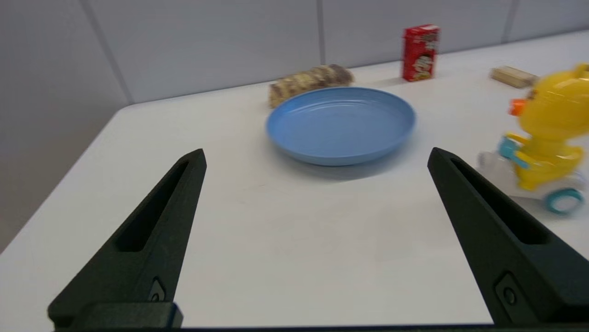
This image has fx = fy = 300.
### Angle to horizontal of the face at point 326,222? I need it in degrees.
0°

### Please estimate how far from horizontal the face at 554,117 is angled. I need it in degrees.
88°

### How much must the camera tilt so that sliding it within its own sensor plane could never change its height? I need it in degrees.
55°

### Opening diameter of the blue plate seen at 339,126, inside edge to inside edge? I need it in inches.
7.5 inches

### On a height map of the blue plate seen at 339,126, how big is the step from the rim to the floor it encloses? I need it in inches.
0.8 inches

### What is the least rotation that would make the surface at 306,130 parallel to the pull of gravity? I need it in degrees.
89°

